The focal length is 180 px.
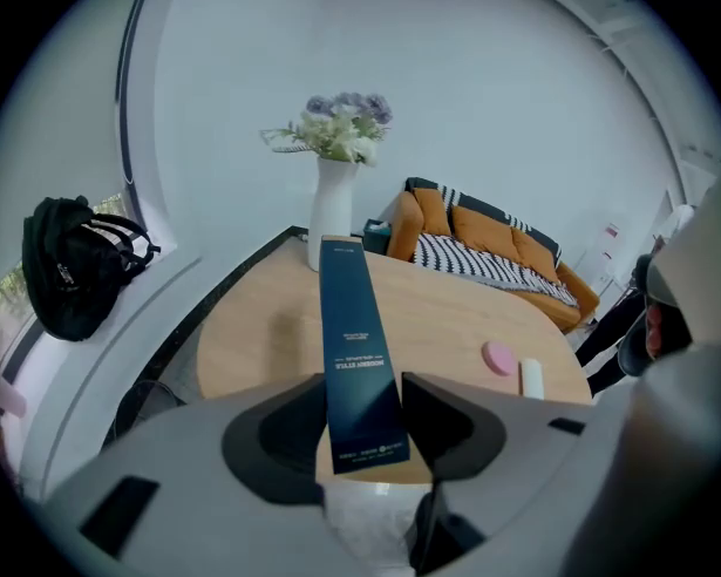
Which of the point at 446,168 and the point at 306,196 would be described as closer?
the point at 446,168

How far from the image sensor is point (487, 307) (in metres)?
0.430

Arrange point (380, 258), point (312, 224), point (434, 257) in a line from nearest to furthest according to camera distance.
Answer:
point (312, 224)
point (380, 258)
point (434, 257)

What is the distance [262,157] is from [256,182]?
141 mm

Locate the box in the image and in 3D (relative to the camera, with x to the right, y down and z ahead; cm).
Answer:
(355, 343), at (-0.3, 3.3, 10.5)

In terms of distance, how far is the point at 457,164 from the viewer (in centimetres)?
100.9

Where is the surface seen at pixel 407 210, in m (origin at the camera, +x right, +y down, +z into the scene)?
(0.208, -0.347, 0.733)

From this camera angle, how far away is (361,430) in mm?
78

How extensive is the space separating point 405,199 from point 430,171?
44.5 cm

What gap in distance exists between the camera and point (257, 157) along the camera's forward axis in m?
0.726

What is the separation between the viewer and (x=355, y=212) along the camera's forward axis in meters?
1.343

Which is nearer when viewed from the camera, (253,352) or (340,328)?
(340,328)

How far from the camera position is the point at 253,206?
85.8 centimetres

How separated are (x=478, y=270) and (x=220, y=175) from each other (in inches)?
50.85

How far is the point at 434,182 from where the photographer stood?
43.24 inches

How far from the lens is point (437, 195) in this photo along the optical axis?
1.044 metres

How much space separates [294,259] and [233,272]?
68.8 centimetres

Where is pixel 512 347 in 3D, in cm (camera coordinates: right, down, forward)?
(36.4, 14.2, 33.3)
